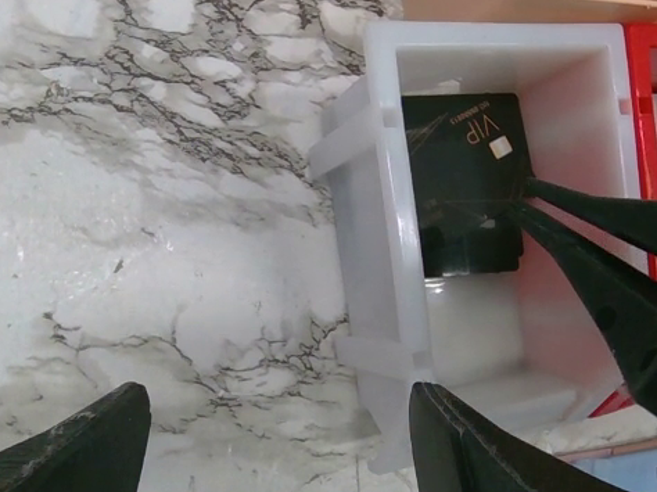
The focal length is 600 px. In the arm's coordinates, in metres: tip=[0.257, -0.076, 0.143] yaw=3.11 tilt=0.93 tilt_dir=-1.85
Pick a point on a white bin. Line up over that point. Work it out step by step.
White bin: pixel (494, 334)
Going straight down, the gripper lands at: (198, 367)
Error right in the image: about 0.157 m
Error up in the image: about 0.015 m
Image right, in the arm's axes = (cos(yaw), sin(yaw)) = (cos(3.11), sin(3.11)) = (-1.000, 0.032)
Image up, in the arm's axes = (-sin(yaw), cos(yaw)) = (-0.032, -1.000)
Move = error right * image right + error up * image up = 0.157 * (-1.000, 0.032) + 0.015 * (-0.032, -1.000) = (-0.157, -0.010) m
Target = tip + move = (0.257, -0.076) + (-0.157, -0.010) = (0.100, -0.086) m
Length of the move = sqrt((-0.157)^2 + (-0.010)^2) = 0.157 m
Lined up before moving (within 0.02 m)? 0.157 >= 0.02, so no
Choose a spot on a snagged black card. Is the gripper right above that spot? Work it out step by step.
Snagged black card: pixel (466, 132)
Going straight down, the gripper lands at: (198, 367)
Error right in the image: about 0.122 m
Error up in the image: about 0.111 m
Image right, in the arm's axes = (cos(yaw), sin(yaw)) = (cos(3.11), sin(3.11)) = (-1.000, 0.032)
Image up, in the arm's axes = (-sin(yaw), cos(yaw)) = (-0.032, -1.000)
Move = error right * image right + error up * image up = 0.122 * (-1.000, 0.032) + 0.111 * (-0.032, -1.000) = (-0.126, -0.107) m
Target = tip + move = (0.257, -0.076) + (-0.126, -0.107) = (0.131, -0.183) m
Length of the move = sqrt((-0.126)^2 + (-0.107)^2) = 0.165 m
Lined up (within 0.02 m)? 0.165 >= 0.02, so no
